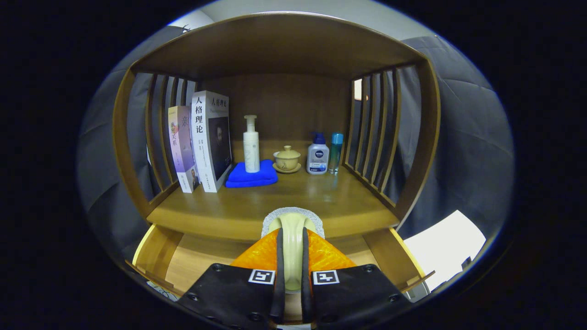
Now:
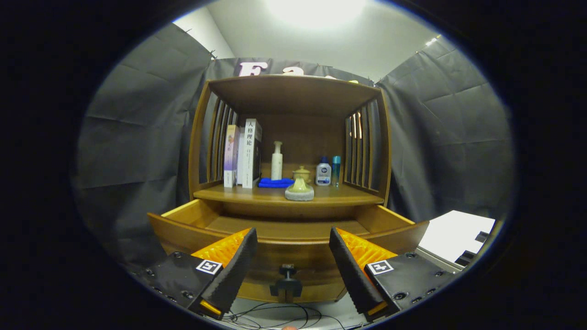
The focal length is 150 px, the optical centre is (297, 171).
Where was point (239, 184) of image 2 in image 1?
[201, 184]
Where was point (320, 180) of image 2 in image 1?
[313, 168]
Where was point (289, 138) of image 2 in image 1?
[269, 105]
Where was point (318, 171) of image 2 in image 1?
[310, 155]
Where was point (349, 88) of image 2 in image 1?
[373, 38]
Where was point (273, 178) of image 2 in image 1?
[247, 167]
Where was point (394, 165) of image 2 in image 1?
[400, 138]
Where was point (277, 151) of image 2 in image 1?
[250, 129]
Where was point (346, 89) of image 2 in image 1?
[367, 38]
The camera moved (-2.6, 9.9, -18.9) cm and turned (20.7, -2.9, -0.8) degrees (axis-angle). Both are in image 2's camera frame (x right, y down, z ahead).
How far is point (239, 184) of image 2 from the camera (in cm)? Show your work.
In image 1: (201, 184)
Lens distortion: too large to triangulate
Depth ≈ 51.1 cm
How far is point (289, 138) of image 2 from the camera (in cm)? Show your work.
In image 1: (269, 105)
Lens distortion: too large to triangulate
Depth ≈ 66.6 cm
